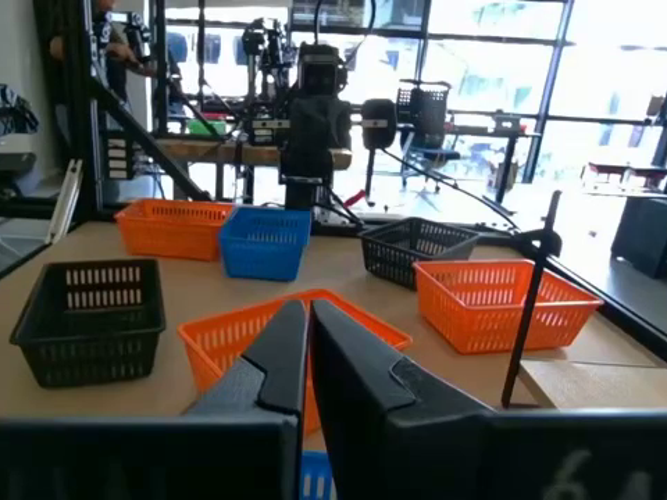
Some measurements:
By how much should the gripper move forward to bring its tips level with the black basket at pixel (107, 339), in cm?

22.1cm

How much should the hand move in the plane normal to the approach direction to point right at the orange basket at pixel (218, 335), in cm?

Left 5.9cm, then down 15.0cm

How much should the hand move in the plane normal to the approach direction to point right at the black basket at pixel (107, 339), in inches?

Left 5.8in, then down 5.5in

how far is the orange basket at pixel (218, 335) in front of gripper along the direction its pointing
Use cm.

24.5cm

